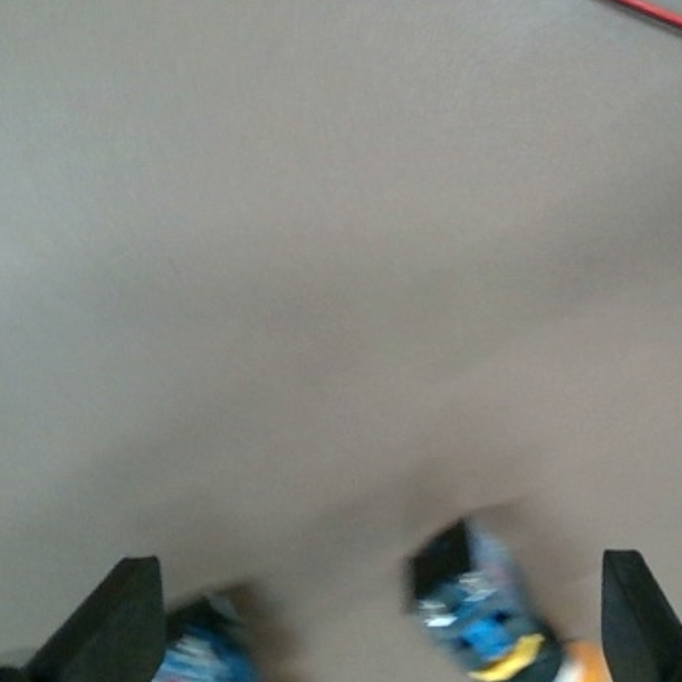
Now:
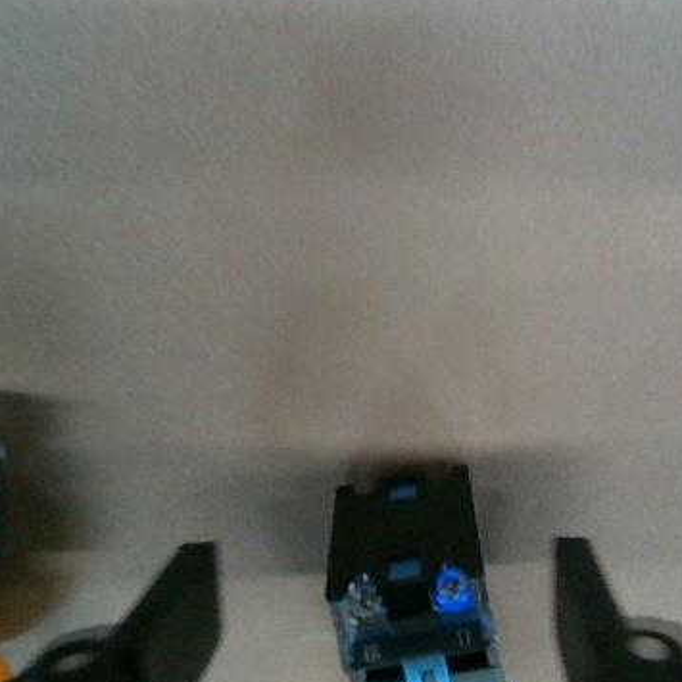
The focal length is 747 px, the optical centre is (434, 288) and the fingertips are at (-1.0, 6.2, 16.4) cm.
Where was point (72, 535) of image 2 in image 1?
[292, 649]
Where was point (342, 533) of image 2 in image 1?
[414, 578]
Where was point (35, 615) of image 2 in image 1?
out of view
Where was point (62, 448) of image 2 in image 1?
[265, 602]
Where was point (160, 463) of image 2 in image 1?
[315, 590]
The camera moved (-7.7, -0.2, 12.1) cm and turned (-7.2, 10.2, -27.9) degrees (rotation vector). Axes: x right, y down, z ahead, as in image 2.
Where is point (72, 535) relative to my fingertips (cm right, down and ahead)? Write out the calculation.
Match in image 1: (292, 649)
Lens distortion: small
With the camera's turn undone = (292, 649) rotated by (7.2, -10.2, 27.9) degrees = (25, 422)
Disparity in y = 422 - 535 = -113 px
Pixels from centre = 422 - 288 = 134 px
Depth = (focal length · move down - pixels from centre · move ahead) / disparity = (747 · (-0.2) - 134 · 12.1) / (-113) = (-149.4 - 1621.4) / (-113) = -1770.8 / (-113) = 15.7 cm
Right of the camera = (x - centre x) · depth / focal length = (72 - 434) · 15.7 / 747 = -7.6 cm
Down from the camera = (y - centre y) · depth / focal length = (535 - 288) · 15.7 / 747 = 5.2 cm
From the fingertips = (right, down, depth) - fingertips = (-7.6, 5.2, 15.7) - (-1.0, 6.2, 16.4) = (-6.6, -1.0, -0.7) cm
Between the fingers? no
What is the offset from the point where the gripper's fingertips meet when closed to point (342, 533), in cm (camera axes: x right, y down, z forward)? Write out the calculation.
Match in image 1: (414, 578)
Lens distortion: small
With the camera's turn undone = (414, 578) rotated by (7.2, -10.2, 27.9) degrees = (175, 412)
Disparity in x = 175 - 342 = -167 px
Pixels from centre = 175 - 434 = -259 px
Depth = (focal length · move right - pixels from centre · move ahead) / disparity = (747 · (-7.7) - (-259) · 12.1) / (-167) = (-5751.9 - (-3133.9)) / (-167) = -2618 / (-167) = 15.7 cm
Right of the camera = (x - centre x) · depth / focal length = (342 - 434) · 15.7 / 747 = -1.9 cm
Down from the camera = (y - centre y) · depth / focal length = (533 - 288) · 15.7 / 747 = 5.1 cm
From the fingertips = (right, down, depth) - fingertips = (-1.9, 5.1, 15.7) - (-1.0, 6.2, 16.4) = (-0.9, -1.1, -0.7) cm
Between the fingers? maybe
